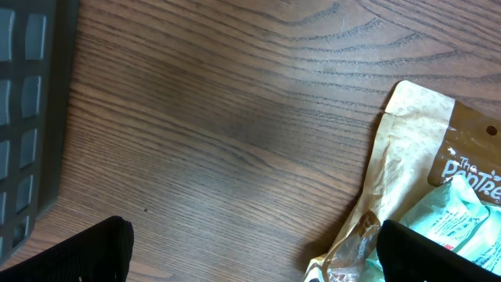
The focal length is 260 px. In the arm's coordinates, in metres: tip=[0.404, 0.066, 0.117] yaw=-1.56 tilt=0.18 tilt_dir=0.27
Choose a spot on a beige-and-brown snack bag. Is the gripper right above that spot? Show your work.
Beige-and-brown snack bag: at (437, 142)
Spot straight below the gripper: (257, 140)
Gap right in the picture ~ 0.134 m
Gap up in the picture ~ 0.008 m
Picture right, in the arm's axes = (cos(yaw), sin(yaw)) = (cos(-1.56), sin(-1.56)) = (0.011, -1.000)
Picture up, in the arm's axes = (-sin(yaw), cos(yaw)) = (1.000, 0.011)
Move = gap right * picture right + gap up * picture up = 0.134 * (0.011, -1.000) + 0.008 * (1.000, 0.011) = (0.009, -0.134) m
Goal = tip + move = (0.404, 0.066) + (0.009, -0.134) = (0.413, -0.068) m
Distance to move = sqrt(0.009**2 + (-0.134)**2) = 0.134 m
Lined up (within 0.02 m)? 0.134 >= 0.02, so no
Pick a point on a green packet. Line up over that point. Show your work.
Green packet: at (449, 216)
Spot straight below the gripper: (257, 140)
Gap right in the picture ~ 0.124 m
Gap up in the picture ~ -0.029 m
Picture right, in the arm's axes = (cos(yaw), sin(yaw)) = (cos(-1.56), sin(-1.56)) = (0.011, -1.000)
Picture up, in the arm's axes = (-sin(yaw), cos(yaw)) = (1.000, 0.011)
Move = gap right * picture right + gap up * picture up = 0.124 * (0.011, -1.000) + (-0.029) * (1.000, 0.011) = (-0.028, -0.124) m
Goal = tip + move = (0.404, 0.066) + (-0.028, -0.124) = (0.376, -0.058) m
Distance to move = sqrt((-0.028)**2 + (-0.124)**2) = 0.127 m
Lined up before moving (within 0.02 m)? 0.127 >= 0.02, so no
